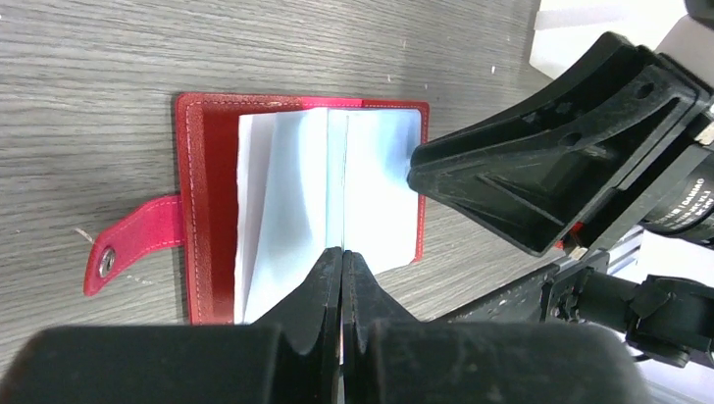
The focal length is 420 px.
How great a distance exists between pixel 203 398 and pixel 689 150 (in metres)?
0.214

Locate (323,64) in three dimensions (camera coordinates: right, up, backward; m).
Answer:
(-0.017, 0.069, -0.210)

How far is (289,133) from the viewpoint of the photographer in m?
0.188

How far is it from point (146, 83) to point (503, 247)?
326 millimetres

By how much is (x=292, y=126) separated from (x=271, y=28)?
0.144ft

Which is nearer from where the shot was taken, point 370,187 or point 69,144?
point 69,144

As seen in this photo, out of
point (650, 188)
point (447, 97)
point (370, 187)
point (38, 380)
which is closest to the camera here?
point (38, 380)

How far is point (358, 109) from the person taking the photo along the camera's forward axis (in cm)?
22.6

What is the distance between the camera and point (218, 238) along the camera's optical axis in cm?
18.2

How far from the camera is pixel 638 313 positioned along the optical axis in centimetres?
46.7

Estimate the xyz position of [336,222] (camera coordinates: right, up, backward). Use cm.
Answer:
(-1.1, -1.1, -22.8)

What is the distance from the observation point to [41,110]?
13.6 cm

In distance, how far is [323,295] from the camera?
0.318 ft

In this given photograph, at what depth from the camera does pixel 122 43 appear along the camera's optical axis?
0.148 m

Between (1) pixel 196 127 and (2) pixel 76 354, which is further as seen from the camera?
(1) pixel 196 127

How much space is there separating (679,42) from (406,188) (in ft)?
0.492

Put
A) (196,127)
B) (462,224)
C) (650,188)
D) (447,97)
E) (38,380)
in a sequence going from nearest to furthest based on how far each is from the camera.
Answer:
1. (38,380)
2. (196,127)
3. (650,188)
4. (447,97)
5. (462,224)

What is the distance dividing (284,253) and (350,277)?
0.292 ft

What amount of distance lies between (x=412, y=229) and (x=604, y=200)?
0.358 feet

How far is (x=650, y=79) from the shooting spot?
7.03 inches

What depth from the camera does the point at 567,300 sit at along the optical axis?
495 millimetres

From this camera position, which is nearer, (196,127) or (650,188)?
(196,127)

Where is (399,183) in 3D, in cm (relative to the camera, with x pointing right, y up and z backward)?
(2.5, 1.1, -25.5)
